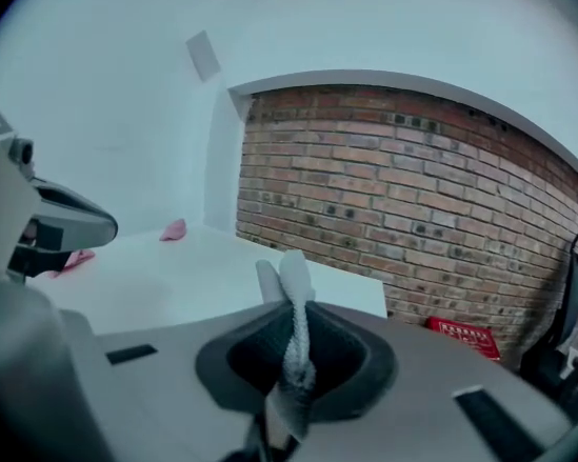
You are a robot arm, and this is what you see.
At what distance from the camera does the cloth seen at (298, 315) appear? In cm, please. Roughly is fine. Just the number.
10
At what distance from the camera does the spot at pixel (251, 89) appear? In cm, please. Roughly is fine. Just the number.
59
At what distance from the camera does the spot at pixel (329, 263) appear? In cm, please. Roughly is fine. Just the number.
69
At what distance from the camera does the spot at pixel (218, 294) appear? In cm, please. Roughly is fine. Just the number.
30
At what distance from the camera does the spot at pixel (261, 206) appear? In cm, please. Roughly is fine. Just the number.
78
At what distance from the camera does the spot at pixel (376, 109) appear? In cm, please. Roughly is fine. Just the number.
48
